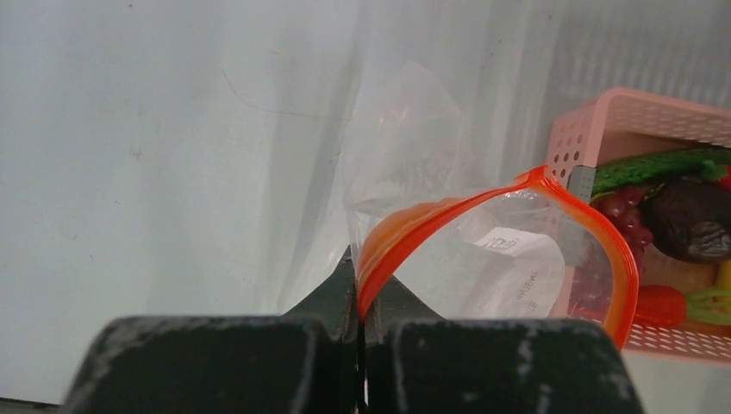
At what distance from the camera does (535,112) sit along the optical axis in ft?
1.200

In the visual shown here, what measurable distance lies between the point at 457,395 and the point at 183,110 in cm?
36.0

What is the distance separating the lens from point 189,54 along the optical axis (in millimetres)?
327

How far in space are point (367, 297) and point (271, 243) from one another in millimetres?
269

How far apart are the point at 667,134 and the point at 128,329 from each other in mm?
457

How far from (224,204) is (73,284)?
0.150 meters

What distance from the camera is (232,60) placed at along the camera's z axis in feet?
1.087

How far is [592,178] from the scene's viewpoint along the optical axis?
0.289m

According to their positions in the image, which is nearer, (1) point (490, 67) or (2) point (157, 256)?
(2) point (157, 256)

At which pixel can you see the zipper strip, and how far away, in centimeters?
(425, 226), 7.6 centimeters

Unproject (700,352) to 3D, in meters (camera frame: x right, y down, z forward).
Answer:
(0.290, 0.126, 0.321)

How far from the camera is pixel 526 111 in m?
0.365

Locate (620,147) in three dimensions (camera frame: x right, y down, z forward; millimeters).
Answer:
(254, -61, 371)

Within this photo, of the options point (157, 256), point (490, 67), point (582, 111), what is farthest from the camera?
point (490, 67)

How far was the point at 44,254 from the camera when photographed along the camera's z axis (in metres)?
0.324

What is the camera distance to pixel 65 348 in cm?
33.2

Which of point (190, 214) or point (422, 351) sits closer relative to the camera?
point (422, 351)

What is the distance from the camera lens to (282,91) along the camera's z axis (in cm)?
33.8
